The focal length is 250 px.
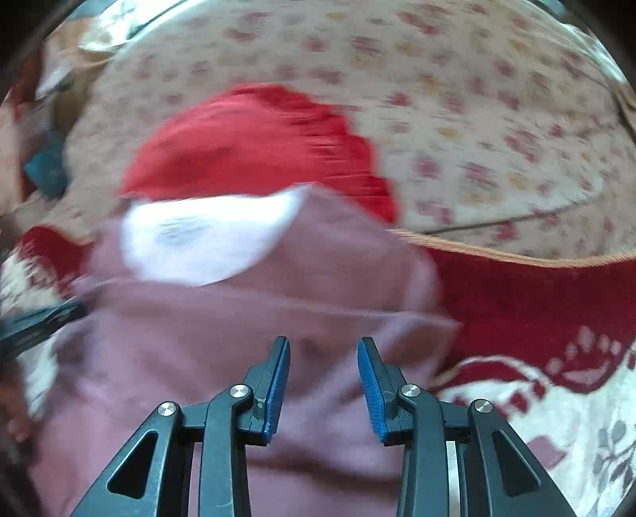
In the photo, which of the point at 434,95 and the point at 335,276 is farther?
the point at 434,95

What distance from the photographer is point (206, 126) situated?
0.182 meters

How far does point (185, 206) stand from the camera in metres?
0.180

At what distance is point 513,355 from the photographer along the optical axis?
0.161 m

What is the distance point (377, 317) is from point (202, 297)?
0.381 feet

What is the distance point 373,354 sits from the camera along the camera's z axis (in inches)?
4.03

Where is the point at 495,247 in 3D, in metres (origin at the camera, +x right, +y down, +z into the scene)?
(0.192, -0.037, 0.218)

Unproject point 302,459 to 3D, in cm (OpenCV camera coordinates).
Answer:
(-1.1, 10.8, 12.0)

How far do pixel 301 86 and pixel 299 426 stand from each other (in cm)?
35.7

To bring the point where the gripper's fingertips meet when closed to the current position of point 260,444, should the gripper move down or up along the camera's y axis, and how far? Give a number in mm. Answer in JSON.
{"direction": "down", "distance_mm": 17}

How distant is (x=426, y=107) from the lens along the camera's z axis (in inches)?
8.81

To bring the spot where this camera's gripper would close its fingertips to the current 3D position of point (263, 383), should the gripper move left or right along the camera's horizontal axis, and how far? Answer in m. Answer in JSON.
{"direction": "left", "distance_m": 0.022}

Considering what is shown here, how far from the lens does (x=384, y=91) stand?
0.229 metres

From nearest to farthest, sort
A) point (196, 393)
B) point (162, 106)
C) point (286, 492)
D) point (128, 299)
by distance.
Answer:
1. point (286, 492)
2. point (196, 393)
3. point (128, 299)
4. point (162, 106)

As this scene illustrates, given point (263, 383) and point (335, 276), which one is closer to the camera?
point (263, 383)

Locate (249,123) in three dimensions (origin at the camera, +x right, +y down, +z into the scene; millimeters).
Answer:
(-62, -141, 180)

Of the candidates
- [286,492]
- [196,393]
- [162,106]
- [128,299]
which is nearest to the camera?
[286,492]

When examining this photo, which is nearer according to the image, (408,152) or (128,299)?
(128,299)

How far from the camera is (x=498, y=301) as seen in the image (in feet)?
0.567

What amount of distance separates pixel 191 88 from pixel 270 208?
306mm

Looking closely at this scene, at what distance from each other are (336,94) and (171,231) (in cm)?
25.0

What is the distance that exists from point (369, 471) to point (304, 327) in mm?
101

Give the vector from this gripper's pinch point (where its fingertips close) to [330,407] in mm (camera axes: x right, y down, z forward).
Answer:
(5, 43, 12)

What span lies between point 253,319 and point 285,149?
13.6cm

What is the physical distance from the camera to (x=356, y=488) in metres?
0.113

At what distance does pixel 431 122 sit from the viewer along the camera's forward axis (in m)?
0.222

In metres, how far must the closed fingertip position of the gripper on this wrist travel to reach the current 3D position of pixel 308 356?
0.021
